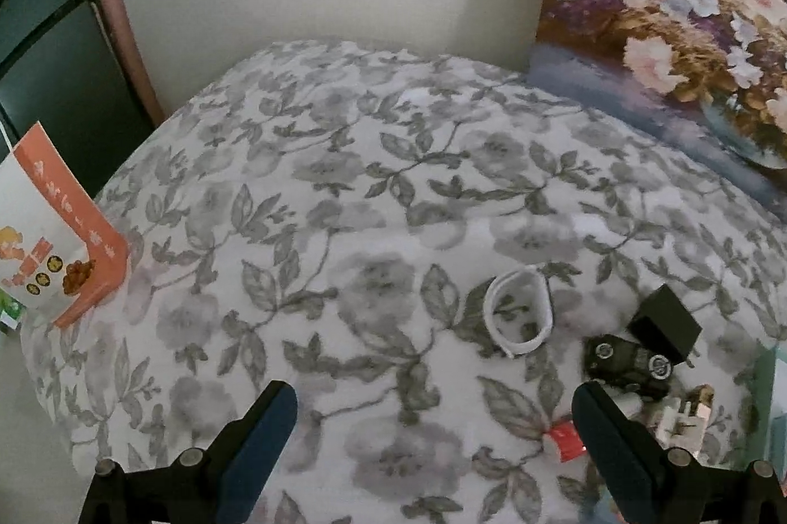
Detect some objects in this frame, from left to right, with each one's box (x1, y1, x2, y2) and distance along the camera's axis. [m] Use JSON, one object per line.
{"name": "white ring", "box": [482, 265, 553, 358], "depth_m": 0.234}
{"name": "red cap", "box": [544, 419, 586, 463], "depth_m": 0.183}
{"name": "black toy car", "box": [583, 334, 672, 400], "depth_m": 0.205}
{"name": "black cube", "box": [628, 284, 702, 364], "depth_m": 0.209}

